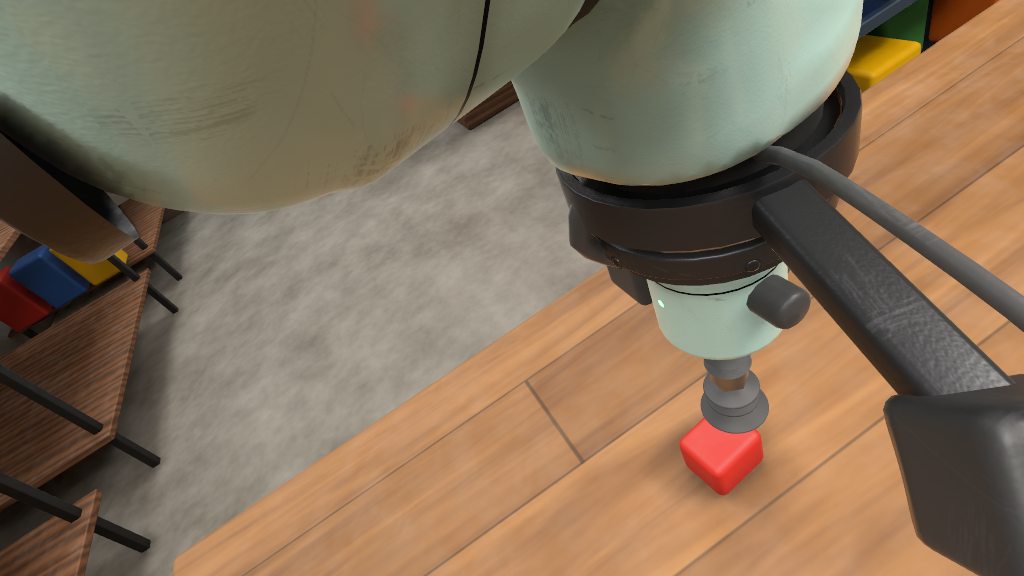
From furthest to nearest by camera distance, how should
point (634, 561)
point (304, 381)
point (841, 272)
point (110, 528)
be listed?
point (304, 381), point (110, 528), point (634, 561), point (841, 272)

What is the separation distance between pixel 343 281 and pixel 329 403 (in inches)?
30.16

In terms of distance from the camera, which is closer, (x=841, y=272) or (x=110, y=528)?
(x=841, y=272)

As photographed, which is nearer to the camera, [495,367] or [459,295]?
[495,367]

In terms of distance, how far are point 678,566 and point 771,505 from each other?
9.9 centimetres

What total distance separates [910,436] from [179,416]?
9.205 feet

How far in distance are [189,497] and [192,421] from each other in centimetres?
42.2

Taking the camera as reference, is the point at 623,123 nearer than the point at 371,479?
Yes

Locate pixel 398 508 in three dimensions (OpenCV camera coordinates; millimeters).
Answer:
(-132, 257, 611)

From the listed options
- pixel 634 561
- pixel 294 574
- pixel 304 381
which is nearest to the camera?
pixel 634 561

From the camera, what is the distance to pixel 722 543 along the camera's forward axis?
0.461m

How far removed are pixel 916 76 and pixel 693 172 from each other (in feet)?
3.100

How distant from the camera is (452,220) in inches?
103.26

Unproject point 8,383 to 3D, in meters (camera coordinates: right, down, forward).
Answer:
(-1.699, 0.322, 1.772)

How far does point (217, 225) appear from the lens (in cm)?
381.2

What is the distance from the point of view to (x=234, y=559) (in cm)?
65.0

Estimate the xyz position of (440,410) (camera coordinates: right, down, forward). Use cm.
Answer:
(-9.4, 16.1, 69.0)

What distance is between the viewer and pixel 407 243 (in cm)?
263.4

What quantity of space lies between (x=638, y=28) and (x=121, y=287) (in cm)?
359.2

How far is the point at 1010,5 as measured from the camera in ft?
2.687

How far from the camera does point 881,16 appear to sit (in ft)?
4.576

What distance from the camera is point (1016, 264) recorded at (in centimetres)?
53.3

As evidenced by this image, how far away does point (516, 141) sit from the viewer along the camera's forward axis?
2.947 metres
